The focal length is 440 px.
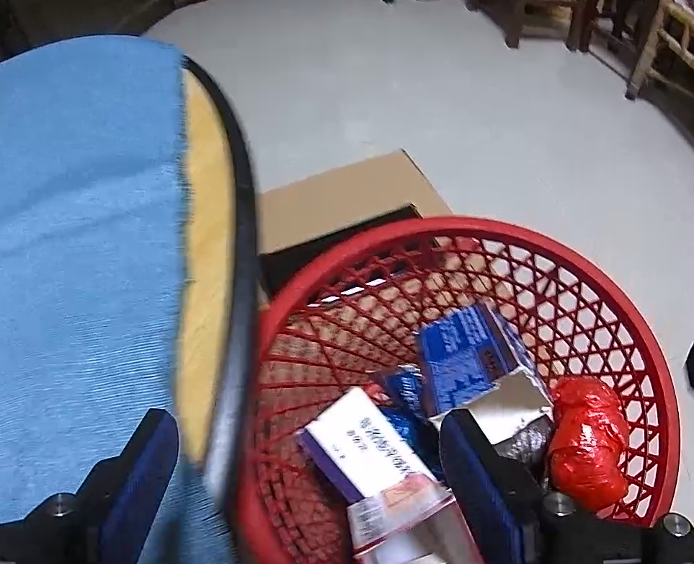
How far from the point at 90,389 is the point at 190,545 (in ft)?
0.269

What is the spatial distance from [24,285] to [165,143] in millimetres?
124

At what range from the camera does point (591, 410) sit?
21.2 cm

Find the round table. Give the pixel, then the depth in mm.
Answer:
(228, 239), 206 mm

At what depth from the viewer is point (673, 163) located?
1.100 m

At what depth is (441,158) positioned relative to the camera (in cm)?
110.7

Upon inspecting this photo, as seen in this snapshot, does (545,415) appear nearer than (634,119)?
Yes

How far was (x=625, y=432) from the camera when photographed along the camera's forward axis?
0.206 metres

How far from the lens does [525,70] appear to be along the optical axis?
4.491ft

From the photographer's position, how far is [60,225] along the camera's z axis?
0.225 metres

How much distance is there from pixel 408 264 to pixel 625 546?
0.233 metres

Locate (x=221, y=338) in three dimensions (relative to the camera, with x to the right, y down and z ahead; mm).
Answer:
(-52, 23, 178)

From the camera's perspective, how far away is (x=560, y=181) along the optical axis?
1.048 m

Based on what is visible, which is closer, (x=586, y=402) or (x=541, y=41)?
(x=586, y=402)

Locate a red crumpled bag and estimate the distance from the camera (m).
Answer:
[592,445], 0.198 m

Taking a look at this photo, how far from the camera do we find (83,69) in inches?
13.99

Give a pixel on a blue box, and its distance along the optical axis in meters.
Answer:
(473, 347), 0.261 meters

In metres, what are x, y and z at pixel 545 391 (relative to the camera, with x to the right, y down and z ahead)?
(0.116, 0.062, 0.234)

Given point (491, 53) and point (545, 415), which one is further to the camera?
point (491, 53)

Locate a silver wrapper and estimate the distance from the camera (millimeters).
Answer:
(527, 442), 230 millimeters

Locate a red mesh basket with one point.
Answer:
(646,355)
